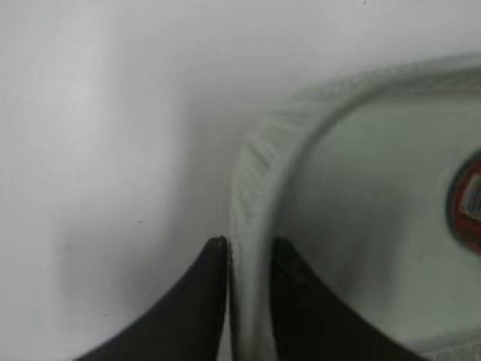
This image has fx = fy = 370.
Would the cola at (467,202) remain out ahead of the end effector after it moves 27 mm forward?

Yep

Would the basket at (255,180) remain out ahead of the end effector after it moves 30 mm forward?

Yep

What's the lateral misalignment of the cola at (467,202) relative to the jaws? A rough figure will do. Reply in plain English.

Lining my fingers up with the cola at (467,202) takes a sideways move of 4 in to the right.

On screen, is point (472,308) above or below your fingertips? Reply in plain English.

Point (472,308) appears below the fingertips in the photo.

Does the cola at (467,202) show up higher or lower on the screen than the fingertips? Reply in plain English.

The cola at (467,202) is higher in the picture.

